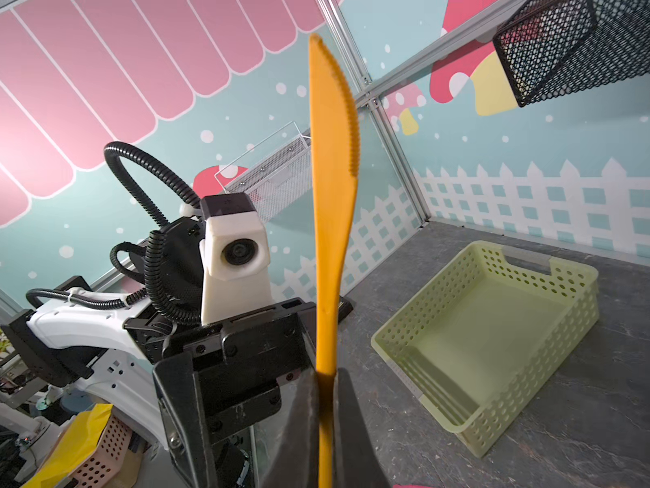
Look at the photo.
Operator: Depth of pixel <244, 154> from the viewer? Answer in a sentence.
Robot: Seen from the camera, pixel <244, 154> lies at a depth of 68.1 centimetres.
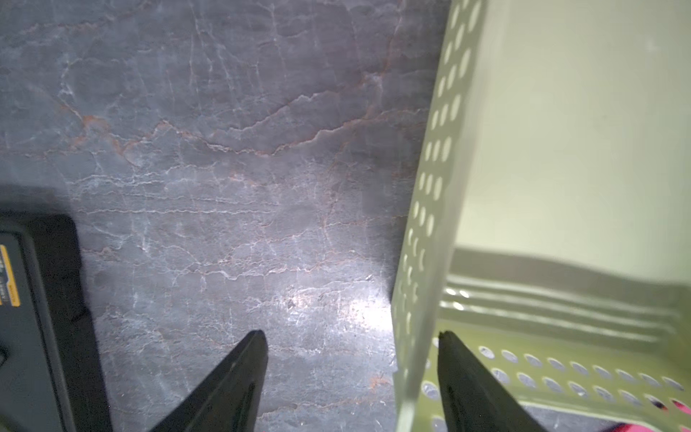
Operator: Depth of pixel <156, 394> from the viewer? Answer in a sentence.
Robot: Seen from the camera, pixel <156, 394> lies at a depth of 19.4 centimetres.
